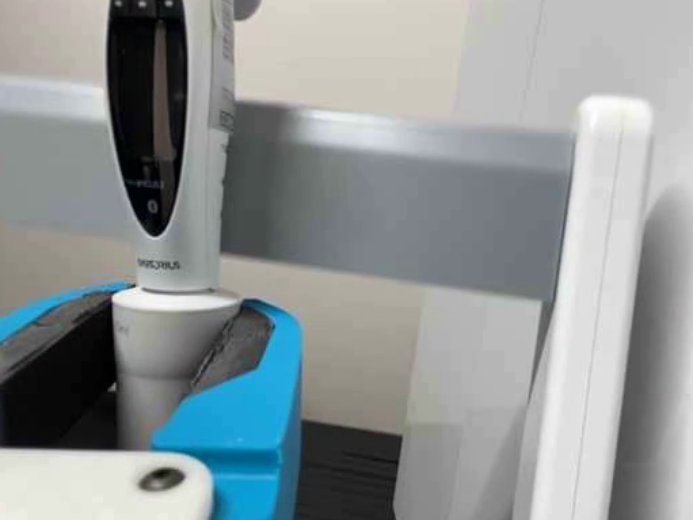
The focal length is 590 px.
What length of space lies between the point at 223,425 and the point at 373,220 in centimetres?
11.1

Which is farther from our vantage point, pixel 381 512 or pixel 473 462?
pixel 381 512

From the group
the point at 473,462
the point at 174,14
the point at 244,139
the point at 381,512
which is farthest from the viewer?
the point at 381,512

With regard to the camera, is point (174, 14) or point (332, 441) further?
point (332, 441)

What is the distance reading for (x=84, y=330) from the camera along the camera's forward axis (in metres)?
0.11

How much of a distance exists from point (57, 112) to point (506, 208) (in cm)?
15.1

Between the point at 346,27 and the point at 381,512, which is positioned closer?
the point at 381,512

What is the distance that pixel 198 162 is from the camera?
116 millimetres

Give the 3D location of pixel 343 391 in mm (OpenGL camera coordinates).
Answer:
(-4, -187, -835)

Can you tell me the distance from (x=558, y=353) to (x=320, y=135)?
96mm

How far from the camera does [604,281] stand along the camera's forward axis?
164 mm

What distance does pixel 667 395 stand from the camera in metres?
0.18

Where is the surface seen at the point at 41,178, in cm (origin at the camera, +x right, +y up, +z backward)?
(-10.3, 2.7, -20.2)

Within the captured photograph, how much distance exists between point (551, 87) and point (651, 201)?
0.333 feet

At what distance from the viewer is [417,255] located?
0.587 ft

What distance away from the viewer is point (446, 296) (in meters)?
0.42

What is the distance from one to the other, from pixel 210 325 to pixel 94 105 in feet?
0.40

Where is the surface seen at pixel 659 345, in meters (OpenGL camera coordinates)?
(0.100, -0.027, -0.190)

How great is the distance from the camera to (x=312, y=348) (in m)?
0.84

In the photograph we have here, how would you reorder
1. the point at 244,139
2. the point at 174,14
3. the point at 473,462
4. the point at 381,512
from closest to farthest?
the point at 174,14, the point at 244,139, the point at 473,462, the point at 381,512

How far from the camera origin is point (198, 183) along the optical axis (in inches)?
4.60

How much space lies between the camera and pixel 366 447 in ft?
2.25

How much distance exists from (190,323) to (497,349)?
0.745ft
